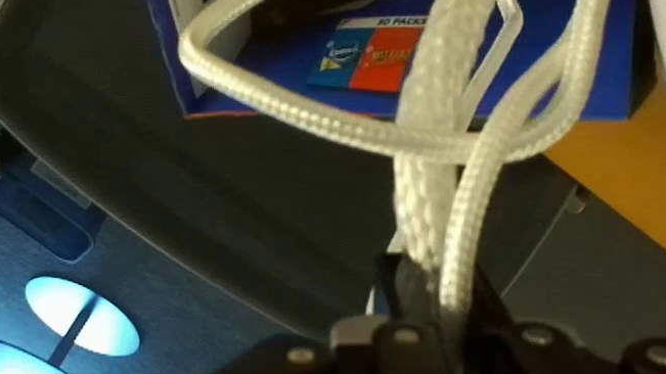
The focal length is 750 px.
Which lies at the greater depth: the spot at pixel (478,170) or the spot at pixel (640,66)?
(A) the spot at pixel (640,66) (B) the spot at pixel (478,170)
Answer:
A
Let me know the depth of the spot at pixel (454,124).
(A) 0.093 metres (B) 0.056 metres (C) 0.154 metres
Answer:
C
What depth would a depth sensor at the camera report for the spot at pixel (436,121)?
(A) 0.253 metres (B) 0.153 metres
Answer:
B
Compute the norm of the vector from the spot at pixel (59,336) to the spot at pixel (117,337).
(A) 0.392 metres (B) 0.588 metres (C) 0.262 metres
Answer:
A
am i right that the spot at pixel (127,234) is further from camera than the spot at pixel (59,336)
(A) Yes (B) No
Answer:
B
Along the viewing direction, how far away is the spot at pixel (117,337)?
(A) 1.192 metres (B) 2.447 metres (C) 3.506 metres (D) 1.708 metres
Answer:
C
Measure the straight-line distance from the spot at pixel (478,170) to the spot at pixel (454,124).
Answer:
0.012 metres
